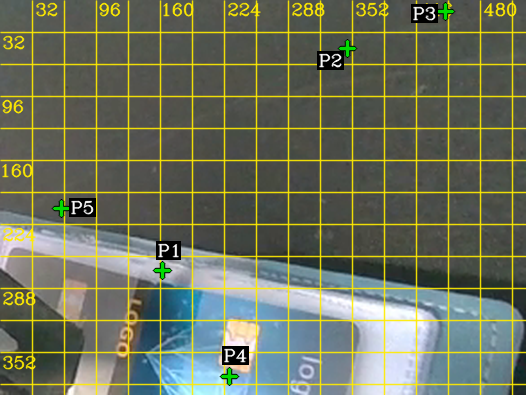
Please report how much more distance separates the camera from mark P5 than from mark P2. about 0.029 metres
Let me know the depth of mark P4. about 0.154 metres
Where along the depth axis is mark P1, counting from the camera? about 0.172 metres
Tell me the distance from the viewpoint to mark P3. about 0.172 metres
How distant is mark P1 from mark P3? about 0.087 metres
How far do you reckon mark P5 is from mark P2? about 0.093 metres
